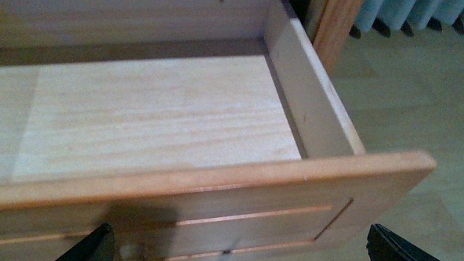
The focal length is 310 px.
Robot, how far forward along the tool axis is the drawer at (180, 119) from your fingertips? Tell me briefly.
Something like 0.235 m.
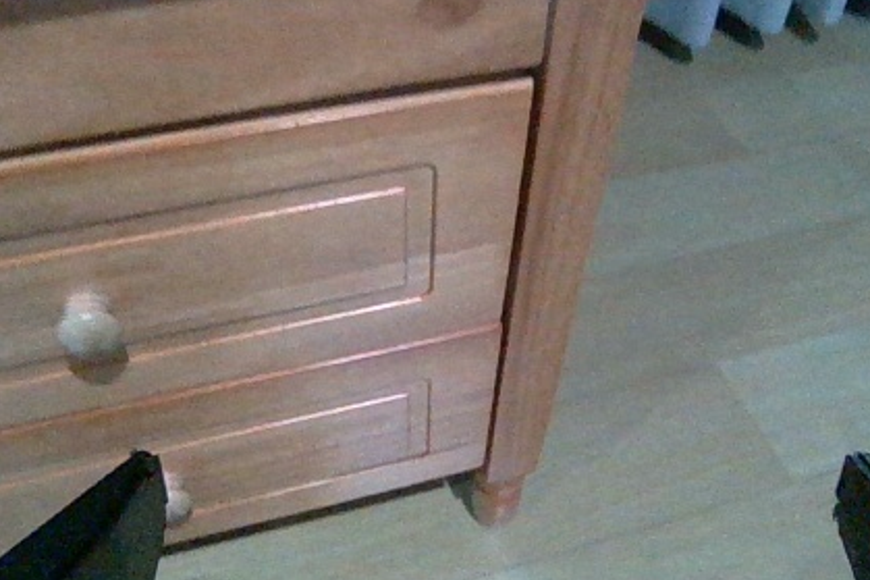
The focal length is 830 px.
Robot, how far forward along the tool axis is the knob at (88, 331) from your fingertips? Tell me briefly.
Something like 0.200 m.
